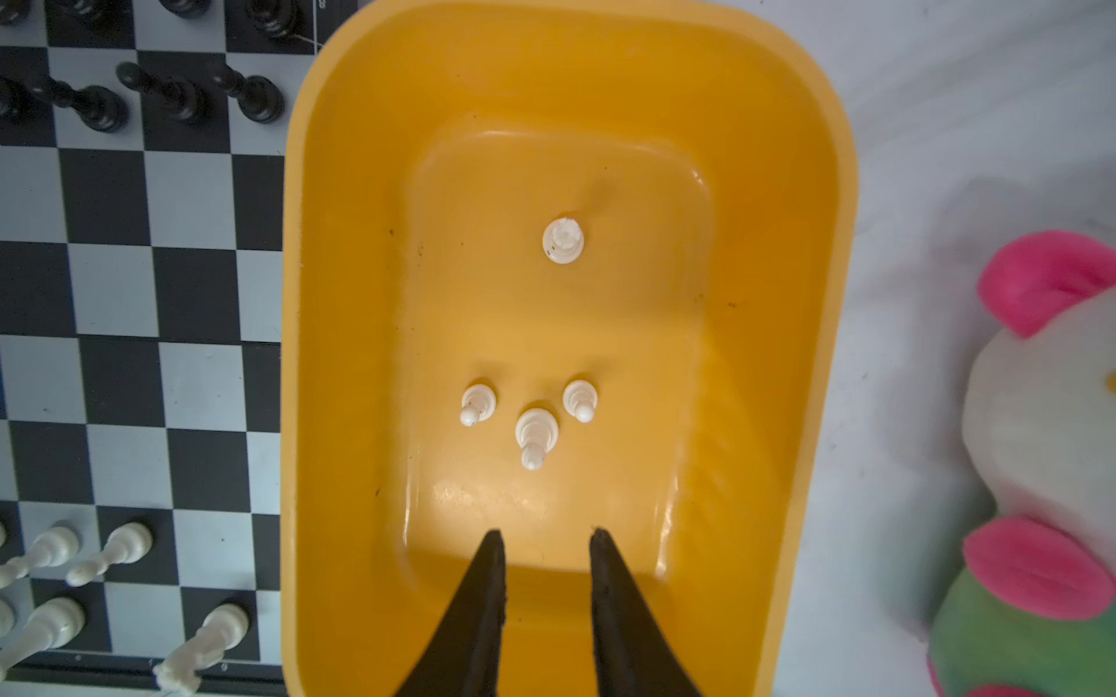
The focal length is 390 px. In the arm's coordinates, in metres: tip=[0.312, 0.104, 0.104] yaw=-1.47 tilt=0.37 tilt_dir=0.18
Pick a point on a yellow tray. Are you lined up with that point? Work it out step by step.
Yellow tray: at (338, 301)
Where the gripper would land: (544, 448)
Offset right in the picture ≈ -0.071 m
Offset up in the picture ≈ 0.055 m
Picture right, in the arm's axes = (cos(yaw), sin(yaw)) = (cos(-1.47), sin(-1.47)) = (0.101, -0.995)
Picture up, in the arm's axes = (-sin(yaw), cos(yaw)) = (0.995, 0.101)
Move = offset right * picture right + offset up * picture up = -0.071 * (0.101, -0.995) + 0.055 * (0.995, 0.101) = (0.048, 0.076) m
New position = tip + move = (0.312, 0.104) + (0.048, 0.076) = (0.360, 0.180) m
Distance to move = sqrt(0.048^2 + 0.076^2) = 0.090 m
Lined up (within 0.02 m)? 0.090 >= 0.02, so no
